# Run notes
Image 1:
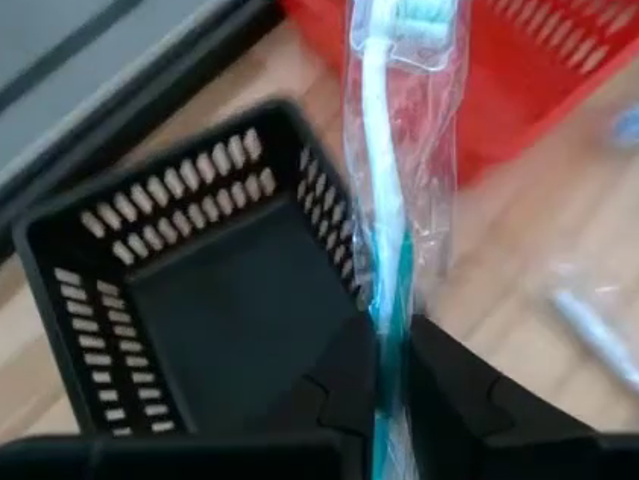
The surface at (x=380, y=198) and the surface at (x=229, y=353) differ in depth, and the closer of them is the surface at (x=380, y=198).
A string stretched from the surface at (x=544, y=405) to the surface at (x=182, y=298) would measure 17.7 cm.
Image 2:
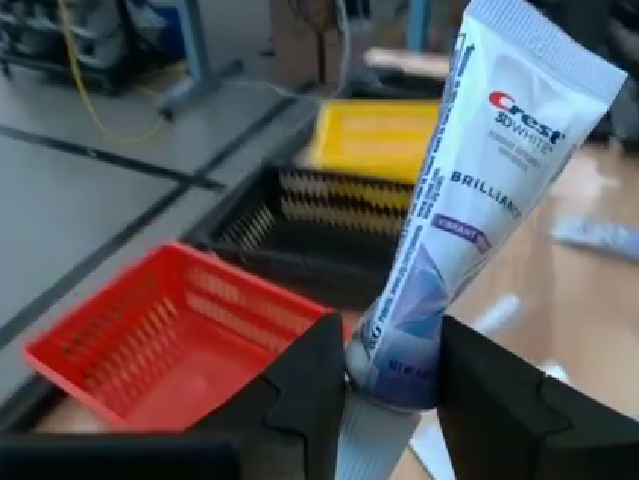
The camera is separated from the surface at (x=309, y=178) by 41.2 cm.
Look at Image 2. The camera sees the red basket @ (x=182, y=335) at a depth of 33.3 cm.
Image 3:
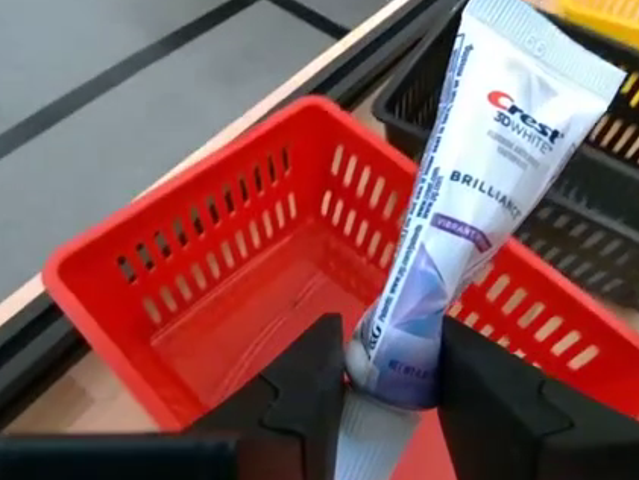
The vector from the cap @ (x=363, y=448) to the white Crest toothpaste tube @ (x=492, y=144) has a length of 6.3 cm.
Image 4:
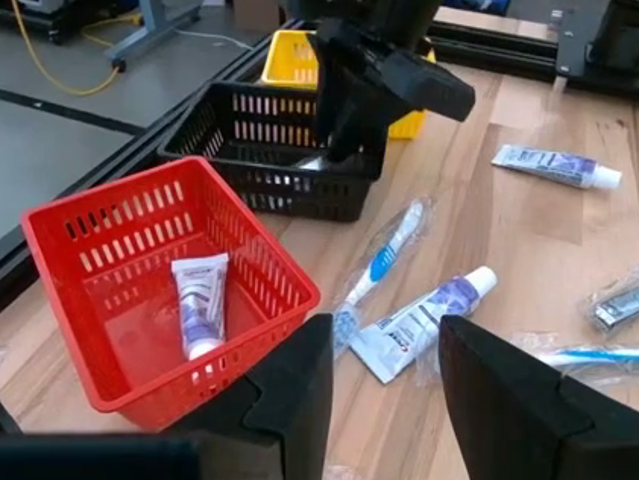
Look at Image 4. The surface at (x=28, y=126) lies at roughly 206.3 cm from the camera.
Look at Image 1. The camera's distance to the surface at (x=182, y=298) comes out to 21.6 cm.
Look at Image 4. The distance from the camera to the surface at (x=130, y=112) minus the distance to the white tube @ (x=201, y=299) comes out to 186.2 cm.
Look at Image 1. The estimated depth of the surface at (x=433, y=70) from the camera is 11.5 cm.
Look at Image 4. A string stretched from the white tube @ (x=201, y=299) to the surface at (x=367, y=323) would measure 10.1 cm.
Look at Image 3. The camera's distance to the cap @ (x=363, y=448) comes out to 9.6 cm.
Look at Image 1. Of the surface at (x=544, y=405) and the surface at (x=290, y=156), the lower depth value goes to the surface at (x=544, y=405).
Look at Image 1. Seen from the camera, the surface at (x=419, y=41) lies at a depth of 11.5 cm.
